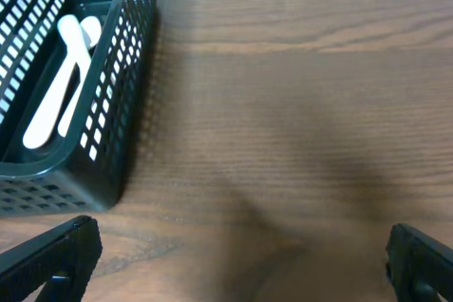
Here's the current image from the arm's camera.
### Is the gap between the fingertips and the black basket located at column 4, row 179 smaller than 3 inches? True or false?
False.

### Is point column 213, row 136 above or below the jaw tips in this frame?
Above.

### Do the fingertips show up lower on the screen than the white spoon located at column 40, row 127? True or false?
True.

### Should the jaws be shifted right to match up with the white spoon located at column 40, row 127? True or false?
False.

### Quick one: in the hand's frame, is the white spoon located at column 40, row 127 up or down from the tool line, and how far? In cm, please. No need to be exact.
Down 3 centimetres.

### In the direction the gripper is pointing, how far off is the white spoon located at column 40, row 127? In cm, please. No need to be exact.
Approximately 16 centimetres.

